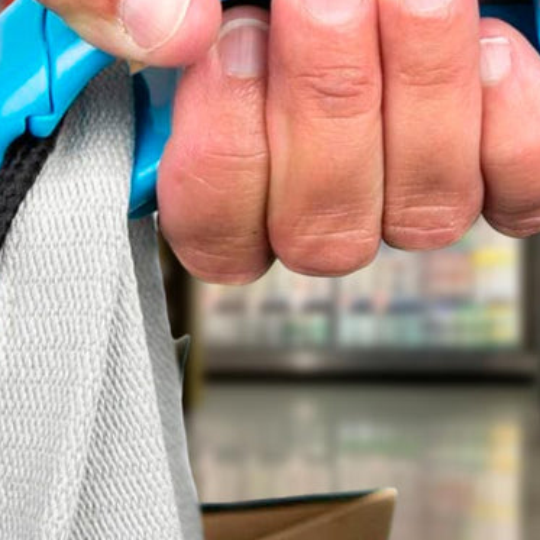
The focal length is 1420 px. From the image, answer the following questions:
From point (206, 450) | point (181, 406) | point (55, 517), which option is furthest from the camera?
point (206, 450)

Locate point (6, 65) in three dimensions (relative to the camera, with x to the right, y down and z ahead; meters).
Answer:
(-0.13, -0.10, 0.69)

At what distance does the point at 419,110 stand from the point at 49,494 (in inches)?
9.6

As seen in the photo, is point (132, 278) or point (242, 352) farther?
point (242, 352)

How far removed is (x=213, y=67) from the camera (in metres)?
0.67

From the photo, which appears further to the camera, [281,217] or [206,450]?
[206,450]

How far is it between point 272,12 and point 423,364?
12188 millimetres

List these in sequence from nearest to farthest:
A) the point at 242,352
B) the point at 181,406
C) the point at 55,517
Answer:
the point at 55,517 < the point at 181,406 < the point at 242,352

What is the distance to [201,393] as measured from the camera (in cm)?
1130

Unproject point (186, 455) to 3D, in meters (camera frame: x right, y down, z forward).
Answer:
(-0.05, 0.10, 0.81)

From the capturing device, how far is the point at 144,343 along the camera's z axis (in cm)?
69

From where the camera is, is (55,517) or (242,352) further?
(242,352)

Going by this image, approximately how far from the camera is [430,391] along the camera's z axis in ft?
40.0

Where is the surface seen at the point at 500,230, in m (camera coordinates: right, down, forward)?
(0.13, -0.02, 0.78)

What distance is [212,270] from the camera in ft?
2.47

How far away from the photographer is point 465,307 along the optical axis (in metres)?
12.8

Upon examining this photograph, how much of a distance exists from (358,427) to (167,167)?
9.06 metres

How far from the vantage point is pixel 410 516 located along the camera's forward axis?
6.45 metres

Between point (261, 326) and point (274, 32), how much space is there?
40.6ft

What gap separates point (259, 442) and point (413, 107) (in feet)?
27.2

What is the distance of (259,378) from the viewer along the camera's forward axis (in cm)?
1280

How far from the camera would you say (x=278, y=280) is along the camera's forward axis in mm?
13019

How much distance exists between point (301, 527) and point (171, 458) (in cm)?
9
